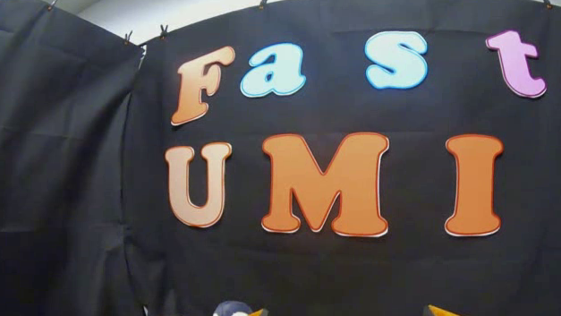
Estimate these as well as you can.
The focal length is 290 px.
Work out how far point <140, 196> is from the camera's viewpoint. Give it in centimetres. 111.0 centimetres.
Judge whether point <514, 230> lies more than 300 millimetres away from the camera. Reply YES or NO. YES
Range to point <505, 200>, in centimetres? 58.9 centimetres.
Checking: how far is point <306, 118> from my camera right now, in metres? Depth: 0.864 metres.
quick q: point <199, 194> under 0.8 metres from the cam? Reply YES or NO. NO
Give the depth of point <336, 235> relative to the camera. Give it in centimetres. It's roughly 75.2 centimetres from the lens.
